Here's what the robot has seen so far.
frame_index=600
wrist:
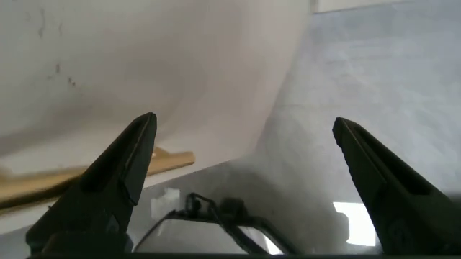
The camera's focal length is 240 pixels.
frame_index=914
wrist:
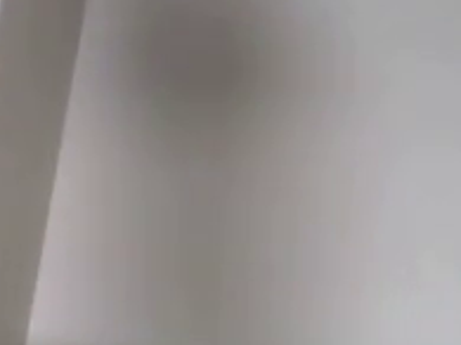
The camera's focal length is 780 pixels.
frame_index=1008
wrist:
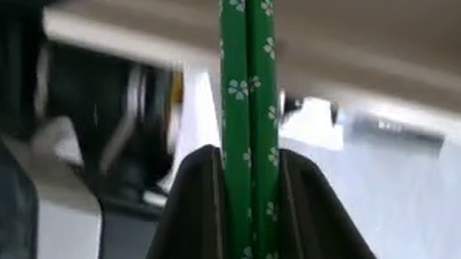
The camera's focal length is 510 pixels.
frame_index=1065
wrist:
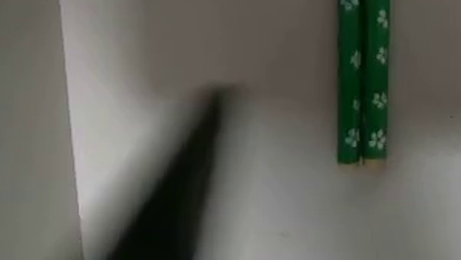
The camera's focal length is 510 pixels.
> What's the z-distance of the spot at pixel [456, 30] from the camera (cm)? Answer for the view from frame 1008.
Somewhere near 52 cm.
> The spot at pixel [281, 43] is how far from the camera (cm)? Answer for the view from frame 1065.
About 16 cm from the camera.
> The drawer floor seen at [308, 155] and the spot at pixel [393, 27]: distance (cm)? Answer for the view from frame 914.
Around 10 cm, point to point.
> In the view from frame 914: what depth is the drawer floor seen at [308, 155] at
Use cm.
Estimated at 49 cm.
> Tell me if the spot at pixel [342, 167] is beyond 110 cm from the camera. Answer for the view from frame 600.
No.
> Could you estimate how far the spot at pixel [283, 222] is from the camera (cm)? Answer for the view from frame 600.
69 cm, roughly.
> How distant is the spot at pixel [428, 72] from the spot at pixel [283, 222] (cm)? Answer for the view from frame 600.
Roughly 55 cm in a straight line.
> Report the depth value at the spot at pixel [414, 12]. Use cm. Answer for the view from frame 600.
Approximately 59 cm.
